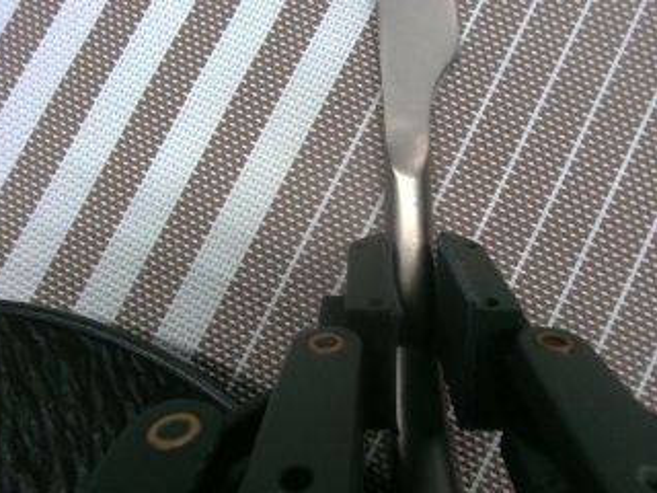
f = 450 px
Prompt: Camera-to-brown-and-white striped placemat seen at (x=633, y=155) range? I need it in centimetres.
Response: ~10.5 centimetres

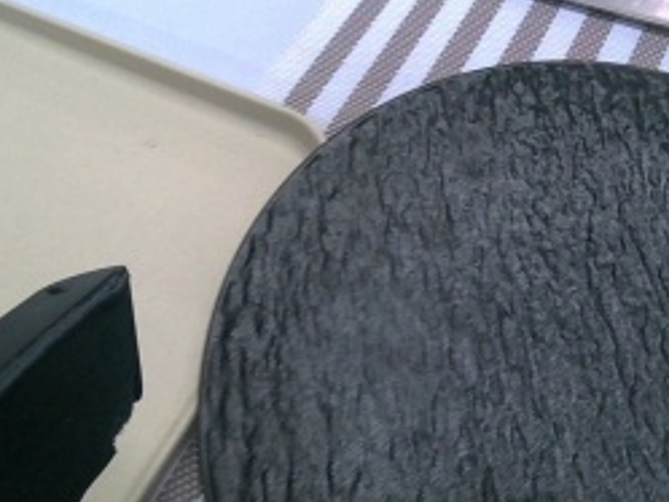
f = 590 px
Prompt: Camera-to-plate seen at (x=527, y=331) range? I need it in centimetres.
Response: ~16.9 centimetres

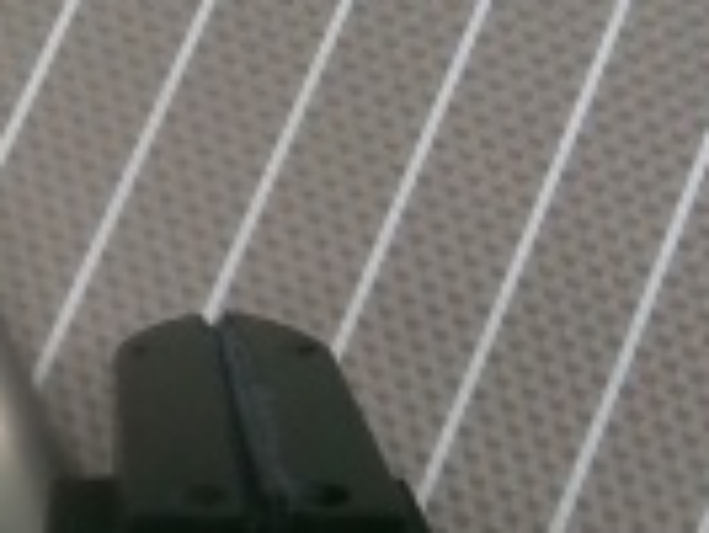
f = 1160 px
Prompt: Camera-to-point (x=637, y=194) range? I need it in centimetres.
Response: ~12.3 centimetres

